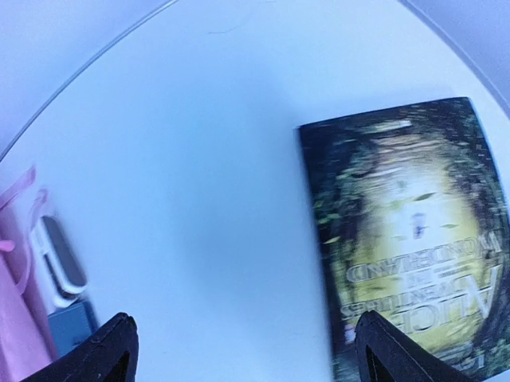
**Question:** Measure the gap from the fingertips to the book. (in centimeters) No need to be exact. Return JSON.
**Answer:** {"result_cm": 13}

